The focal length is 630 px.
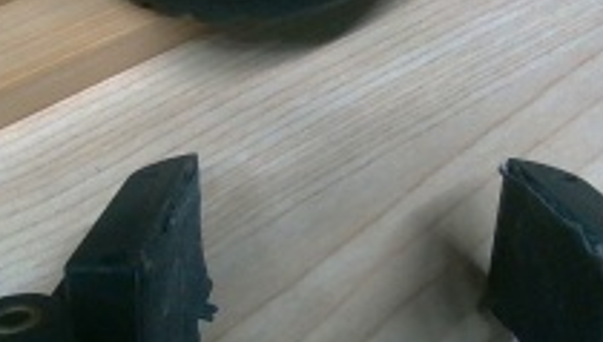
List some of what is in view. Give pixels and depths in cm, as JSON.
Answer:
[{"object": "table", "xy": [572, 30], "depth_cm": 13.8}]

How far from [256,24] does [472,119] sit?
50mm

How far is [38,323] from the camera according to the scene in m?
0.064

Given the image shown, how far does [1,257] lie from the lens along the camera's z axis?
108mm

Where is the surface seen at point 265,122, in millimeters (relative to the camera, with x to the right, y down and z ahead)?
(-7, -10, 124)

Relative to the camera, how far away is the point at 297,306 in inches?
4.12

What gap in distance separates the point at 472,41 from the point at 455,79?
0.012 m

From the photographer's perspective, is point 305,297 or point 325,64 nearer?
point 305,297

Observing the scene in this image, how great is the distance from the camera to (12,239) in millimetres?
110

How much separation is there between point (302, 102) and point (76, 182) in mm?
47

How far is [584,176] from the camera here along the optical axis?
11.9cm

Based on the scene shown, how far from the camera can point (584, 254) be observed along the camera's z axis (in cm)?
7.0

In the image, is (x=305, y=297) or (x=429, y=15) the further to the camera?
(x=429, y=15)

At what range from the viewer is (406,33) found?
0.448ft

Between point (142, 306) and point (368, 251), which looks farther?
point (368, 251)

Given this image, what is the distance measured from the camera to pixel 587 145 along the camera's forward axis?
0.123m

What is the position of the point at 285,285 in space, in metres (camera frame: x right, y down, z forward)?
(-0.003, 0.020, 0.106)
